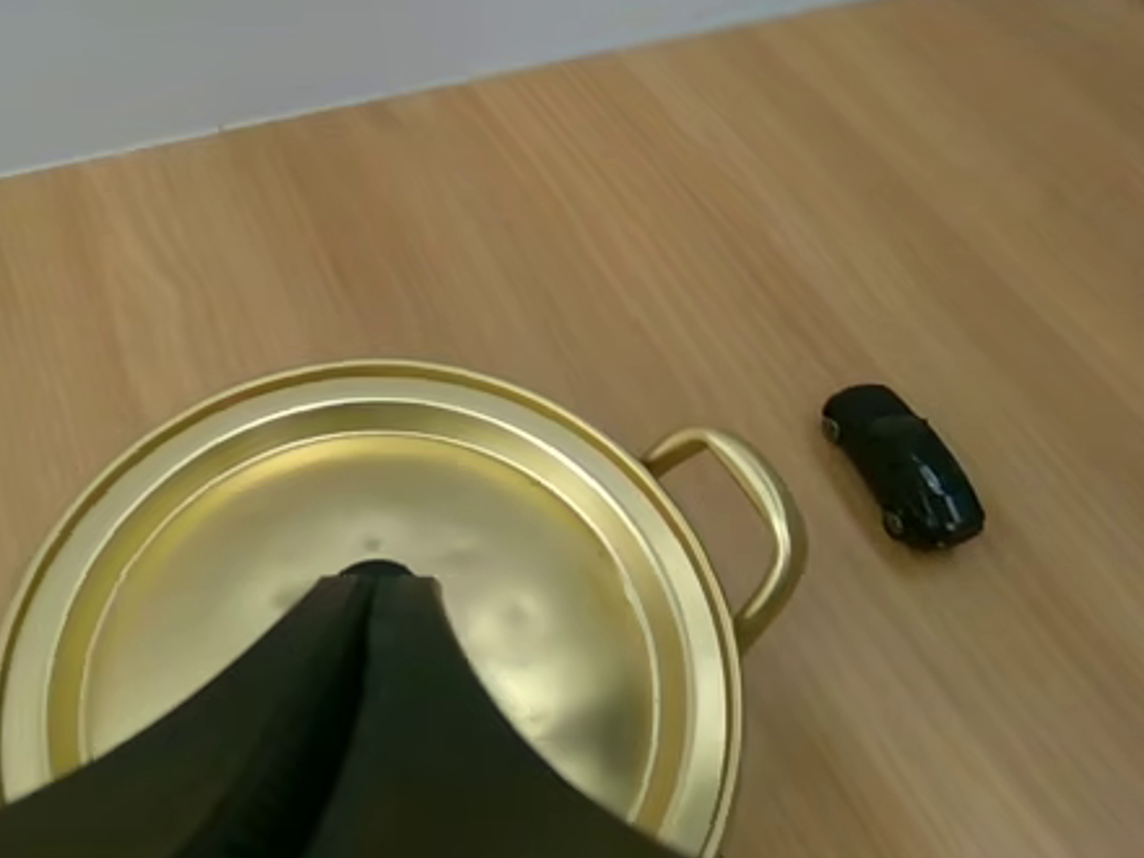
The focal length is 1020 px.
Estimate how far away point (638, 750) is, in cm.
22.9
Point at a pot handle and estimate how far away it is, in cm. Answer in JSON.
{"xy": [760, 482], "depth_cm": 24.7}
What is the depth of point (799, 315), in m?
0.408
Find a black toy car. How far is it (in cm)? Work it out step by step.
Pixel: (916, 477)
Edge pixels: (854, 389), (952, 545)
Apparent size = sqrt((952 - 854)**2 + (545 - 389)**2) = 184 px
Actual size ~ 6.4 cm
Distance = focal length * actual size / apparent size = 1020 * 6.4 / 184 = 35.5 cm
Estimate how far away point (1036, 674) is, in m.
0.319
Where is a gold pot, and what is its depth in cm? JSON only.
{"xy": [599, 633], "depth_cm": 24.5}
